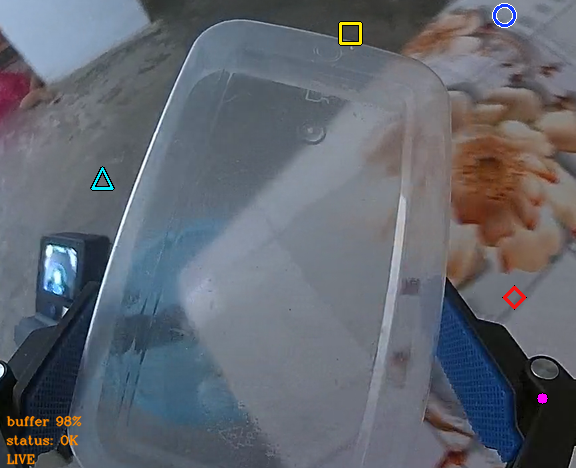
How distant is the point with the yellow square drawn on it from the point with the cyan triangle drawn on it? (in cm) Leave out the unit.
69.3
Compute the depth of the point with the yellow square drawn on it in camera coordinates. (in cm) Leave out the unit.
91.1
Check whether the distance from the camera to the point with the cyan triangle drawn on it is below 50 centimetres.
nope
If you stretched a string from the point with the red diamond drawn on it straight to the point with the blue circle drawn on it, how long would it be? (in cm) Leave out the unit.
21.0
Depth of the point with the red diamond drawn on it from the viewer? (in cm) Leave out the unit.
17.5
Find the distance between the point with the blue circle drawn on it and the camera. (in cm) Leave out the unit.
24.5
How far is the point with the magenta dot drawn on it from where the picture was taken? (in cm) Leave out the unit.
6.9
